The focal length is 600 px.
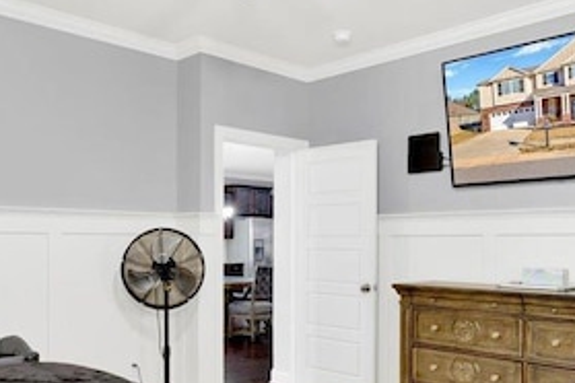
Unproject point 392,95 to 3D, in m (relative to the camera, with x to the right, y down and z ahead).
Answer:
(0.77, -0.68, 4.45)

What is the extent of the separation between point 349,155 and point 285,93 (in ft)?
2.52

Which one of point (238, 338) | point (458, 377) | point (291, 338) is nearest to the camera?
point (458, 377)

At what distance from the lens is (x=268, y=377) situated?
17.6 feet

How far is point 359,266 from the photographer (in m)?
4.41

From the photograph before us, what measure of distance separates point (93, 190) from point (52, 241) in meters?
0.44

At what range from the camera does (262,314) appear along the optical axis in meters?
7.64

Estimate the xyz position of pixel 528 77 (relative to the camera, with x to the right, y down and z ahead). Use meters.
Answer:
(1.45, -0.67, 3.64)

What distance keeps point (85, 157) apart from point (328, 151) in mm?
1773

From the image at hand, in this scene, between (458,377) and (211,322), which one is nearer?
(458,377)

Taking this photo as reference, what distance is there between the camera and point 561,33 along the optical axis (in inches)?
141

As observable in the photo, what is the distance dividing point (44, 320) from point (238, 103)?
2.00 meters

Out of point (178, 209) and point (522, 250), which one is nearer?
point (522, 250)

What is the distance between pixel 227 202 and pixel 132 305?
6603 millimetres

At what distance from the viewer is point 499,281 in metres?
3.75

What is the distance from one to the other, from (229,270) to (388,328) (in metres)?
6.17

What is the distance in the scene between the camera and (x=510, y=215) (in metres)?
3.74

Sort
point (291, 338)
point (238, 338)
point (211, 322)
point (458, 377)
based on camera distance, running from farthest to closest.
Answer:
point (238, 338), point (291, 338), point (211, 322), point (458, 377)

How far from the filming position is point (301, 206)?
4.88 meters

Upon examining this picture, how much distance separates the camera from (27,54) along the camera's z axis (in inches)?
148

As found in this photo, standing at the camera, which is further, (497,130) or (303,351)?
(303,351)

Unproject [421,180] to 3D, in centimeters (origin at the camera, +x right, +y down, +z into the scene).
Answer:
(95, -7, 424)

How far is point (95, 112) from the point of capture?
4034mm
